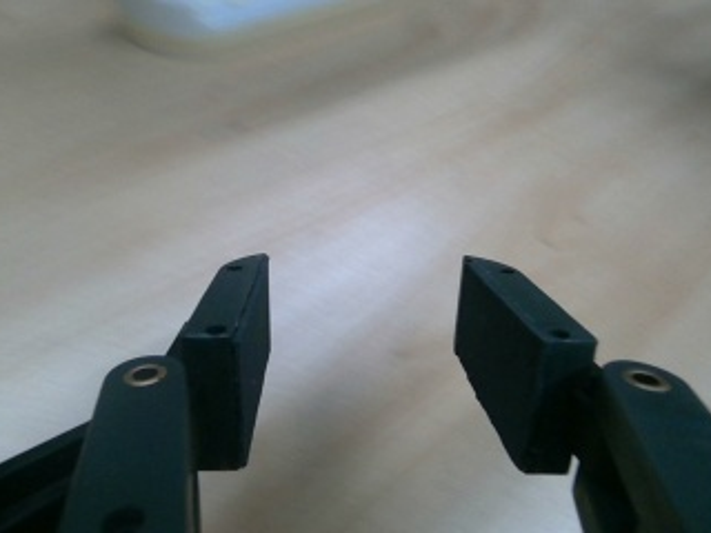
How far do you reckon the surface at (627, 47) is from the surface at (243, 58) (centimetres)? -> Around 21.5 cm, point to point.
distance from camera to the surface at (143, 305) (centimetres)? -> It's roughly 13.5 cm from the lens.
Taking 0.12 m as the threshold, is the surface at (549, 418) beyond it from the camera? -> No.
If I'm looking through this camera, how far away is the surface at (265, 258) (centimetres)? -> Somewhere near 10.2 cm.
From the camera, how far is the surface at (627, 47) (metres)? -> Approximately 0.280 m.
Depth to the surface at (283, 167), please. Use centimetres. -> About 17.6 cm.
